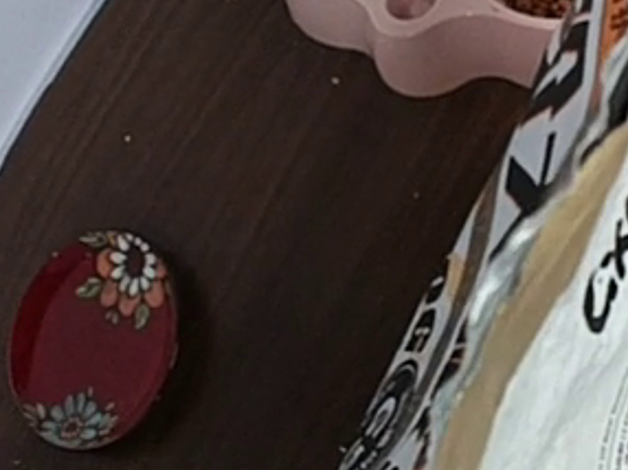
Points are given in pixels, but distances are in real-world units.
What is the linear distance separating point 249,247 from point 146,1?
0.934 feet

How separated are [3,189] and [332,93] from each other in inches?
12.56

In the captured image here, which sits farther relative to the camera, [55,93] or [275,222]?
[55,93]

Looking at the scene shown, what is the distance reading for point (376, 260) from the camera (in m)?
0.449

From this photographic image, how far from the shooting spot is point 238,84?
55.1 centimetres

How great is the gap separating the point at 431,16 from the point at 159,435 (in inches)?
12.54

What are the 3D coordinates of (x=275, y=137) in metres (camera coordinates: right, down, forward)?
(-0.027, -0.068, 0.517)

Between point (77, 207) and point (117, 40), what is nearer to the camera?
point (77, 207)

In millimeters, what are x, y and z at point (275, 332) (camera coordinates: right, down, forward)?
(-24, 61, 460)

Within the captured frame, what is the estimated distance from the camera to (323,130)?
50.1cm

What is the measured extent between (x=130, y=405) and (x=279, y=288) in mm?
128

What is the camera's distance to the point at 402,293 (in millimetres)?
434

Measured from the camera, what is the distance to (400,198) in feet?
1.503

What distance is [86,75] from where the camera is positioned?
63.1 cm

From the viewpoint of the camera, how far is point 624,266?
13.3 centimetres

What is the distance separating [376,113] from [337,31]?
0.232 ft

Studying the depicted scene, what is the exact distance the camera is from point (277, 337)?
0.458 m

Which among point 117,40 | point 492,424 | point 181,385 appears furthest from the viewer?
point 117,40

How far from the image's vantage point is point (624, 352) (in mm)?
143

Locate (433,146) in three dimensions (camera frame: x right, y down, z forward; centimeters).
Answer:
(7.6, -5.6, 46.2)

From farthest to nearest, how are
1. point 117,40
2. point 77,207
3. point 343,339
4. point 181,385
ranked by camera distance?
point 117,40 > point 77,207 > point 181,385 > point 343,339

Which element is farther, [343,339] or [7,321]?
[7,321]

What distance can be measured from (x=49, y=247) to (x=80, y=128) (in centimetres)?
10.7
